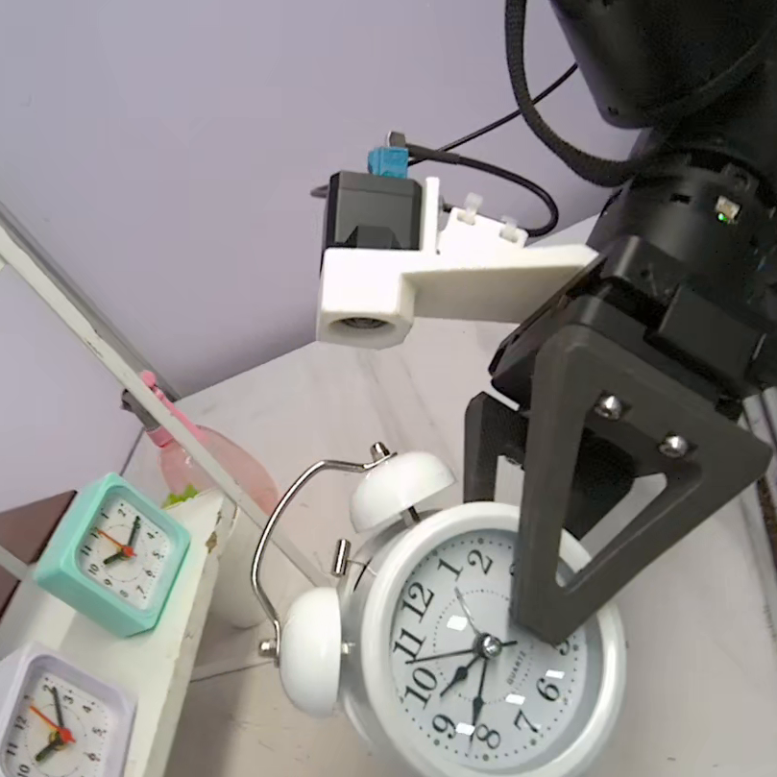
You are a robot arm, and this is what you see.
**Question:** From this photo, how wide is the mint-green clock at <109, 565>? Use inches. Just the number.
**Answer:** 2.6

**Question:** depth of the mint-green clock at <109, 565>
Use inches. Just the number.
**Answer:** 13.1

